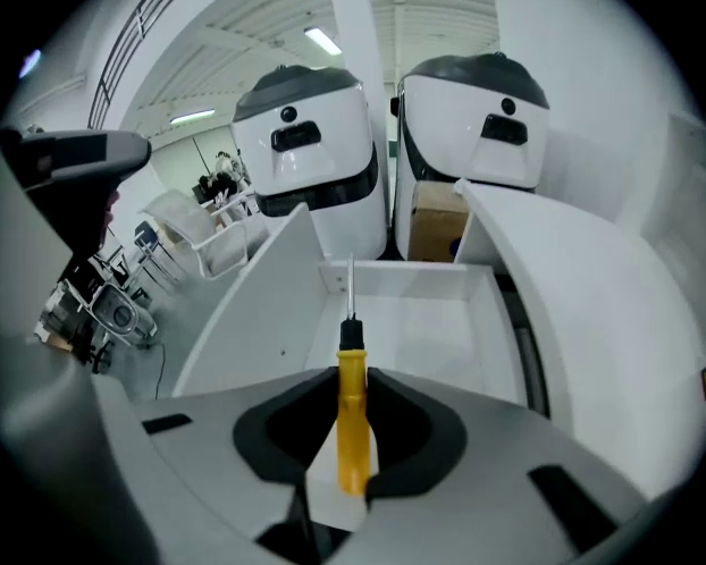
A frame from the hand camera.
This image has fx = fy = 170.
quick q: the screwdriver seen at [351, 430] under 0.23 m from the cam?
yes
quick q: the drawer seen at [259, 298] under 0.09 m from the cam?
no
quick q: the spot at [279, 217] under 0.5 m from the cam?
no
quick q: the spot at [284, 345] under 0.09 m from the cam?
no
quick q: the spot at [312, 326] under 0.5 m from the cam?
yes
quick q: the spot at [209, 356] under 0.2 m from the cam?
yes
